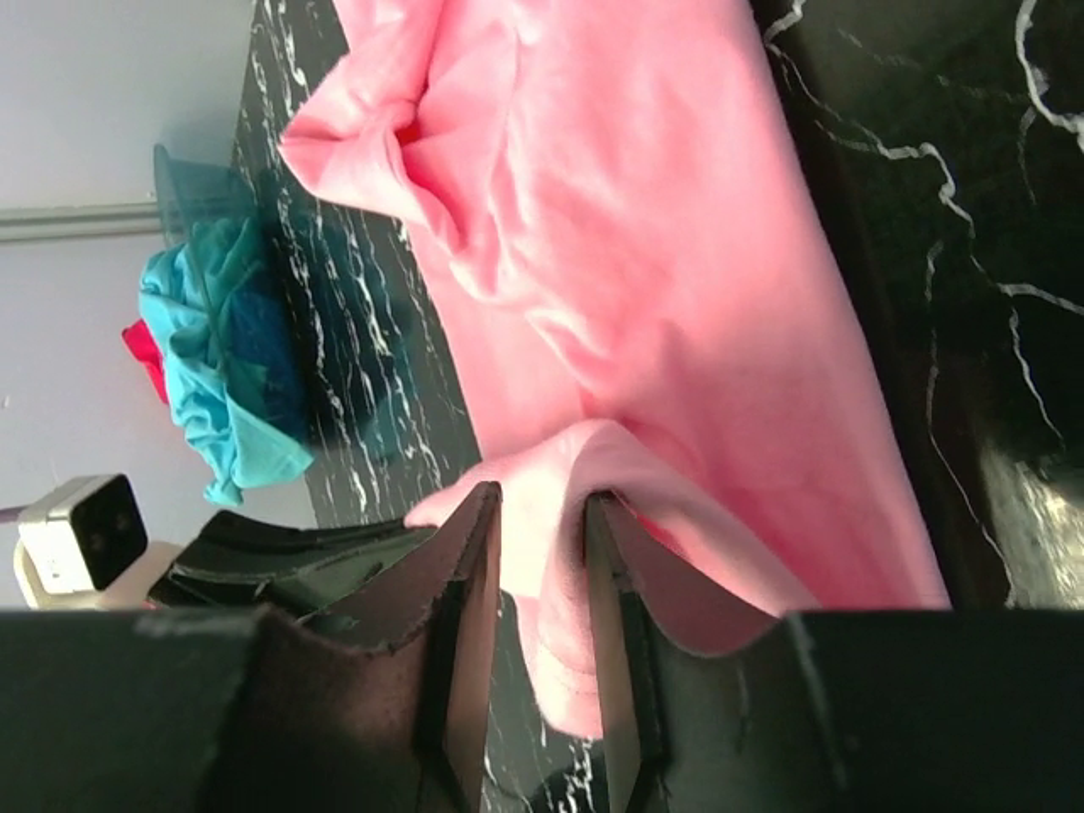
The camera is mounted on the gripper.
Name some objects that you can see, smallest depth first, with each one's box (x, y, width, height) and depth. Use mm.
turquoise cloth: [139, 220, 174, 285], 632 mm
clear plastic bin: [154, 144, 154, 300], 644 mm
red cloth: [122, 320, 47, 85], 704 mm

